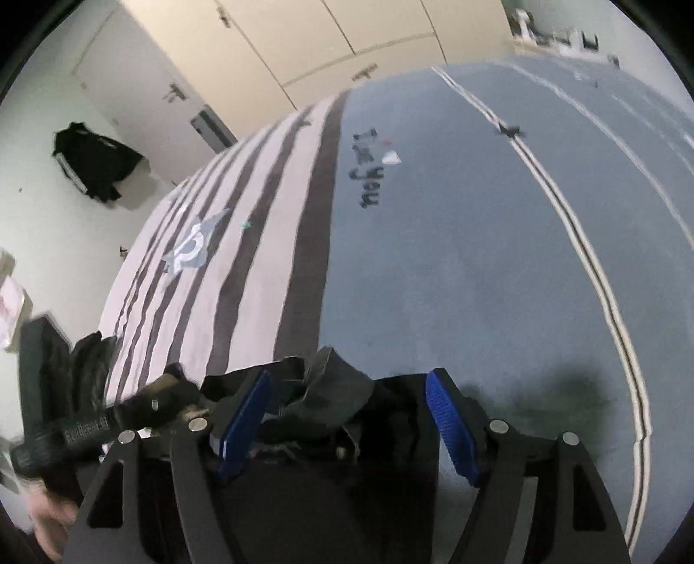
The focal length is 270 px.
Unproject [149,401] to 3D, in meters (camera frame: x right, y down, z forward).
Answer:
(-0.136, 0.069, 0.143)

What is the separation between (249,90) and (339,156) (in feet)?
3.605

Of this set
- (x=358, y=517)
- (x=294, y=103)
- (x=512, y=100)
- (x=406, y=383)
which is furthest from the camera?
(x=294, y=103)

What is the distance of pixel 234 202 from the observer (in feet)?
1.446

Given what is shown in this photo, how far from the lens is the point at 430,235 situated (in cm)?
21.2

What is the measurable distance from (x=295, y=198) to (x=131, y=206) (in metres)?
2.238

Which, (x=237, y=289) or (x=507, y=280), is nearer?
(x=507, y=280)

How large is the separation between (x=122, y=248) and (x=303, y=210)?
82.93 inches

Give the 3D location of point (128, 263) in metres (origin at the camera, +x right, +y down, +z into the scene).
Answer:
(-0.730, -0.133, 0.688)

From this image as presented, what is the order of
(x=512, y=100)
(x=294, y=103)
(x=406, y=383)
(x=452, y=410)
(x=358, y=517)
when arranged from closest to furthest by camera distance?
(x=452, y=410) → (x=358, y=517) → (x=406, y=383) → (x=512, y=100) → (x=294, y=103)

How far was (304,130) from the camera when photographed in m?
0.479

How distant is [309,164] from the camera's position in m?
0.376

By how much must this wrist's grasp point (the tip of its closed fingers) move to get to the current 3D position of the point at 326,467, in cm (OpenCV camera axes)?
(-1.2, 6.2, 1.0)

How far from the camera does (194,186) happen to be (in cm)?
67.0

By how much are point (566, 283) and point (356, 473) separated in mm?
187

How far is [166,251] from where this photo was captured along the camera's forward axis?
508 mm

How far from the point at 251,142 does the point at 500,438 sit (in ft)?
2.591

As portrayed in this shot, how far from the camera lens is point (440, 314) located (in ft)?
0.579

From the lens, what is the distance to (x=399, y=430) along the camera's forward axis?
0.145 meters

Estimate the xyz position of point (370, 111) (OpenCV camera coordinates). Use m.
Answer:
(0.047, -0.353, 0.402)

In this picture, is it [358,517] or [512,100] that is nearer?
[358,517]

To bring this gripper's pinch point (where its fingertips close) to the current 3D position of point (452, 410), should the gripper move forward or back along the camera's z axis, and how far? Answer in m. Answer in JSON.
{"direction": "back", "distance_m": 0.045}

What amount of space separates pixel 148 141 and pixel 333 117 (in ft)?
7.154

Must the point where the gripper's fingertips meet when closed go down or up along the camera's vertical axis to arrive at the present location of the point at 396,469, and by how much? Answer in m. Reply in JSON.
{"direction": "down", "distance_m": 0.060}

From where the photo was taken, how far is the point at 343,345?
199 mm

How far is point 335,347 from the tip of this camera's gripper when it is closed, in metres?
0.072

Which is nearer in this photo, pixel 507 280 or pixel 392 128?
pixel 507 280
